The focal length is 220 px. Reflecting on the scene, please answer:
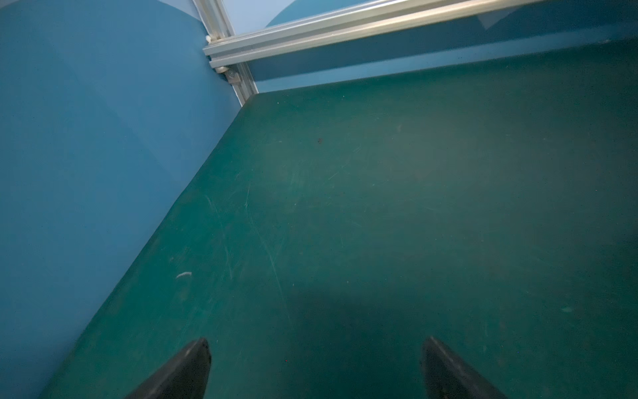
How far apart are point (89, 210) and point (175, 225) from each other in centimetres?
8.6

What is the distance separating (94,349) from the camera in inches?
7.89

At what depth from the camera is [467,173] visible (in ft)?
0.694

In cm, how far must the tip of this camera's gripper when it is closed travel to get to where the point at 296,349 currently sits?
7.8

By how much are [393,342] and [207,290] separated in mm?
165

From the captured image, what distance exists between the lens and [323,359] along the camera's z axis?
0.504 ft

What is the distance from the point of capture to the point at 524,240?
0.166 meters

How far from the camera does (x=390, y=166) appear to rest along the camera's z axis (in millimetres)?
242

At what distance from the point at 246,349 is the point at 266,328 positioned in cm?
2.0

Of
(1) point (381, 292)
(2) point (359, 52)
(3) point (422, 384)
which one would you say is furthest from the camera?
(2) point (359, 52)

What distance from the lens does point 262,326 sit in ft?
0.579

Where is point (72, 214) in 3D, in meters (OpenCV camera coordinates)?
(-0.259, 0.001, 0.237)

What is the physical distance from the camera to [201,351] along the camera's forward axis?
3.36 inches

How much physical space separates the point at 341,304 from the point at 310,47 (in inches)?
13.69

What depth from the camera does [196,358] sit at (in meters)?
0.082

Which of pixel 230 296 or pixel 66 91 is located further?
pixel 66 91

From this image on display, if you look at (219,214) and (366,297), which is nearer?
(366,297)

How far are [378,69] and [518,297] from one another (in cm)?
35.0

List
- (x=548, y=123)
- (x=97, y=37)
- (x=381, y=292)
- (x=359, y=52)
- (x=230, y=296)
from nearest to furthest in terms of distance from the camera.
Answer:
(x=381, y=292), (x=230, y=296), (x=548, y=123), (x=97, y=37), (x=359, y=52)

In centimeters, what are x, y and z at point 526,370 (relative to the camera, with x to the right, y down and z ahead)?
(12.0, 8.3, 12.6)

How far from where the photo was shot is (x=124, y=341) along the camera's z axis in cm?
19.8

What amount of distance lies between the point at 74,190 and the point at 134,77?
0.497ft

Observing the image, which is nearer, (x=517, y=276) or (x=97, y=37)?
(x=517, y=276)

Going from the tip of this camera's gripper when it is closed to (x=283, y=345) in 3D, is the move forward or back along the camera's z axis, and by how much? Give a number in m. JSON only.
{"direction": "forward", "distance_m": 0.069}

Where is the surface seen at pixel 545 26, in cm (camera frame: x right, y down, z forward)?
(30.3, -23.0, 29.4)

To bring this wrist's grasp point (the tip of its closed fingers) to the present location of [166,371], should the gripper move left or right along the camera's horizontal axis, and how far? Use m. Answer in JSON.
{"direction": "left", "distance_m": 0.049}

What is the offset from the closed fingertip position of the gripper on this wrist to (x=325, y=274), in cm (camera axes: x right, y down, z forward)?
(0.8, -0.2, 9.4)
